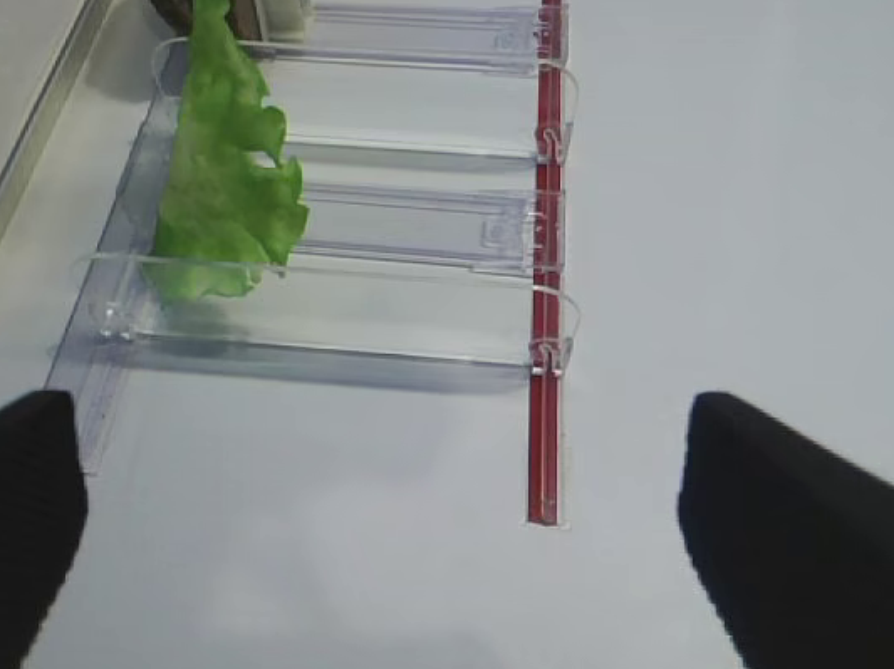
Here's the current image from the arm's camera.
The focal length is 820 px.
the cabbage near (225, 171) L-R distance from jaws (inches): left: 2.2
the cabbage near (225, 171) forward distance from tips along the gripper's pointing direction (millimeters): 170
